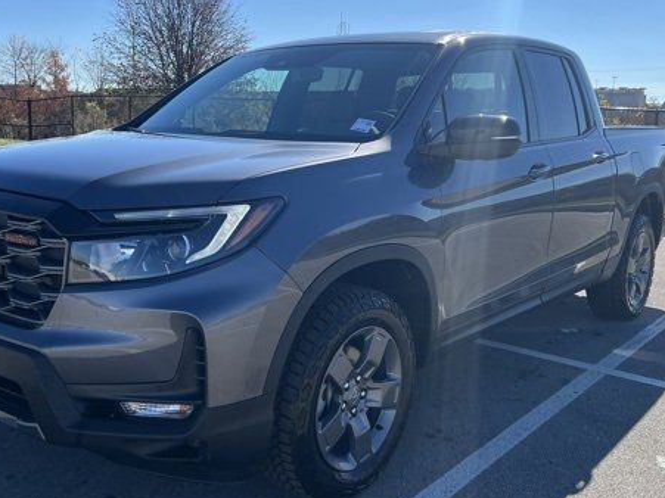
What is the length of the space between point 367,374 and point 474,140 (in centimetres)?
111

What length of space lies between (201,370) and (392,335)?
0.99 m

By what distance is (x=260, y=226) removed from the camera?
2.49 meters

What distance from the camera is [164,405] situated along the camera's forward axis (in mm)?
2372

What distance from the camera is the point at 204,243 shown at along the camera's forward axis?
2.39 m

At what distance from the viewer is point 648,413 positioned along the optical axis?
4.07m

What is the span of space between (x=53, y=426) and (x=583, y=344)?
386 cm

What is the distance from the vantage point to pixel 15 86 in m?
42.2

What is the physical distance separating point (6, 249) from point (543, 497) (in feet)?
7.70

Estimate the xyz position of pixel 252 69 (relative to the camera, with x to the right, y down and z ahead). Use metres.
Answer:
(-0.46, -1.03, 4.18)

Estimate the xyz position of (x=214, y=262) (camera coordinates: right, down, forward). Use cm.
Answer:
(-38, 4, 237)

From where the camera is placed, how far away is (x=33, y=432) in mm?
2461

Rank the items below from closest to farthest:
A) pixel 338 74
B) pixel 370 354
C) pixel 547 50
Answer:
pixel 370 354 → pixel 338 74 → pixel 547 50

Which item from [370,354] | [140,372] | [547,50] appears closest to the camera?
[140,372]

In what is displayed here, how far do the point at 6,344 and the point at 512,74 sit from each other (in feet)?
9.84

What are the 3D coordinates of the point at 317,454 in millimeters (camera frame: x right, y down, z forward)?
(-57, 767, 2787)

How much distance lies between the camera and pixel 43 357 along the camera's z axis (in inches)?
92.2

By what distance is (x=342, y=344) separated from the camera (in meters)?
2.82

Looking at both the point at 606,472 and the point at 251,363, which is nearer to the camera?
the point at 251,363

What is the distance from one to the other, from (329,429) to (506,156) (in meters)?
1.63

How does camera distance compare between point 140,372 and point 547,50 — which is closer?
point 140,372

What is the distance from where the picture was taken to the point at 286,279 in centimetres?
252

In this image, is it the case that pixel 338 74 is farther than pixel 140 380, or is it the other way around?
pixel 338 74
